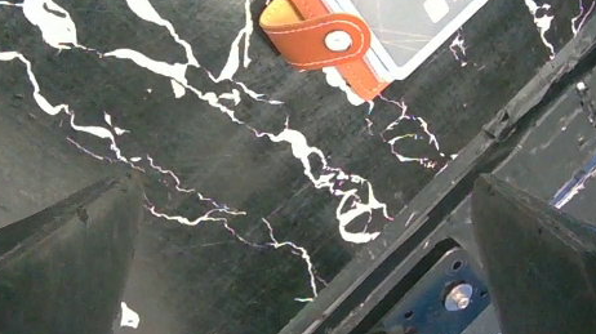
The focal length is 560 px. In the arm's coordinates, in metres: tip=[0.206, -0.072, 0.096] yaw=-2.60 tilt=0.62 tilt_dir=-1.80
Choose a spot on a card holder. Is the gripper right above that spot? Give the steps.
Card holder: at (320, 36)
Where the gripper would land: (213, 84)
Offset right in the picture ≈ 0.029 m
Offset up in the picture ≈ 0.023 m
Picture right, in the arm's axes = (cos(yaw), sin(yaw)) = (cos(-2.60), sin(-2.60)) = (-0.857, -0.516)
Picture up, in the arm's axes = (-sin(yaw), cos(yaw)) = (0.516, -0.857)
Move = offset right × picture right + offset up × picture up = 0.029 × (-0.857, -0.516) + 0.023 × (0.516, -0.857) = (-0.013, -0.035) m
Target = tip + move = (0.206, -0.072) + (-0.013, -0.035) = (0.193, -0.107) m
Distance to move = √((-0.013)² + (-0.035)²) = 0.037 m
Lined up (within 0.02 m)? 0.037 ≥ 0.02, so no
